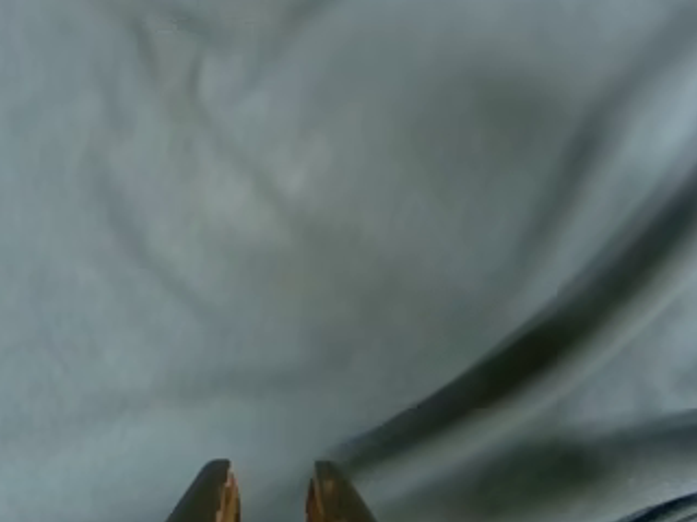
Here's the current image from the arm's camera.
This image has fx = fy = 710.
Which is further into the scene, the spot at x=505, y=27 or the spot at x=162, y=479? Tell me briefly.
The spot at x=505, y=27, by depth.

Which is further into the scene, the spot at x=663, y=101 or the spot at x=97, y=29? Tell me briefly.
The spot at x=663, y=101, by depth.

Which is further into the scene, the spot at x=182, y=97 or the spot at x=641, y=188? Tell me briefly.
The spot at x=641, y=188, by depth.

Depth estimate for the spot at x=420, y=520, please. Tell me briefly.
27.2 centimeters from the camera.

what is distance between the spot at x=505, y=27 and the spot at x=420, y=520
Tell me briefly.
Best guess: 19.4 centimeters.

